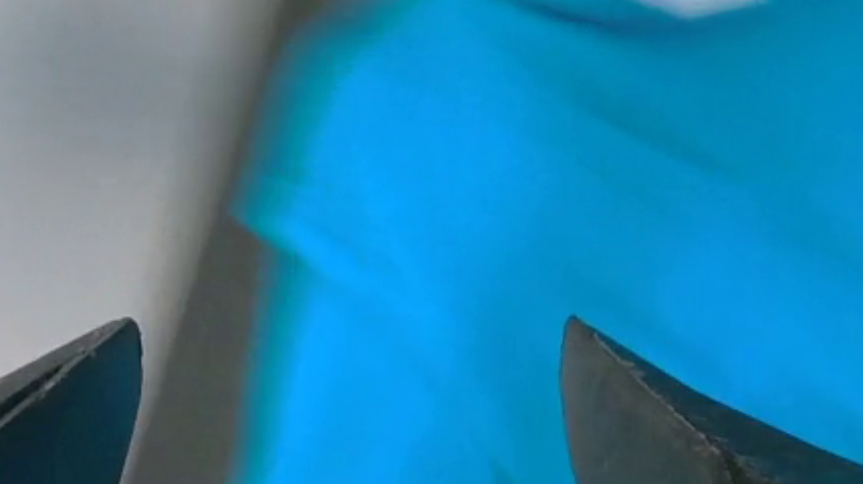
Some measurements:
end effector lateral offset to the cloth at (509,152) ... Right: 5 cm.
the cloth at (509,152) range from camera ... 30 cm.
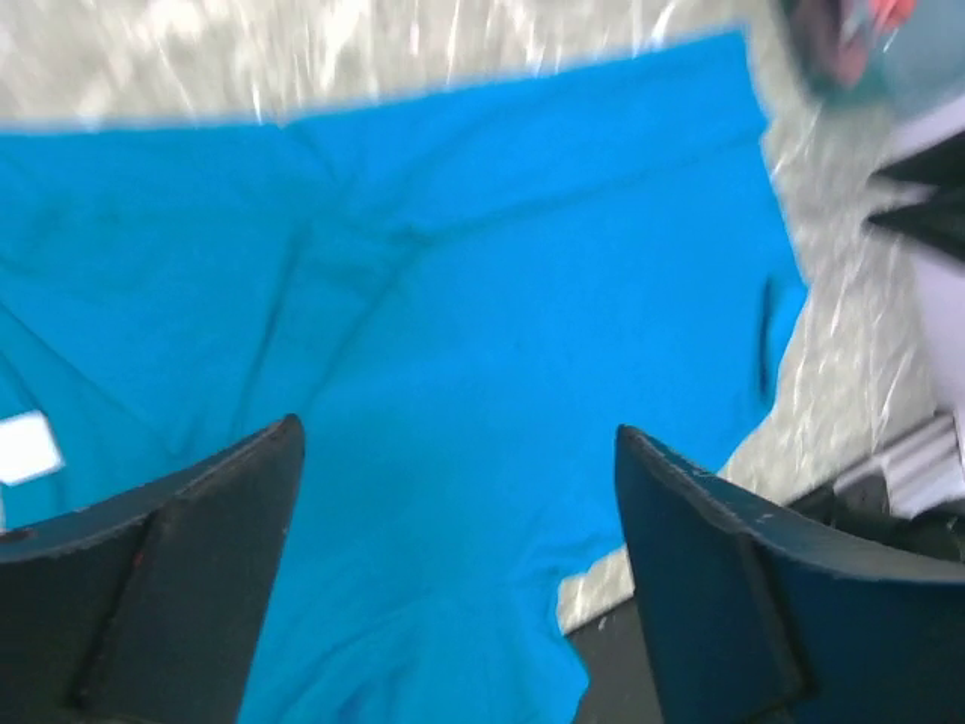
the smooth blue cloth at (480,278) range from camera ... 39 cm.
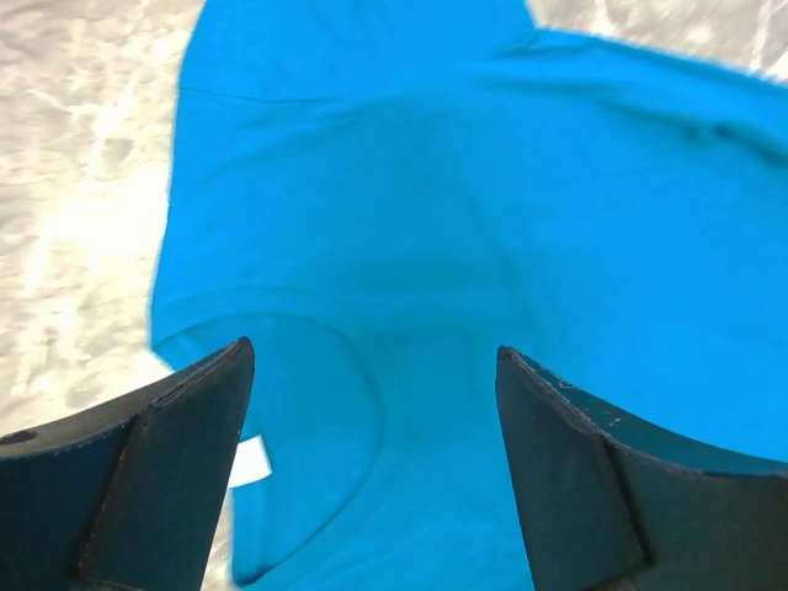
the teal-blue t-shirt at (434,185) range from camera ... 30 cm.
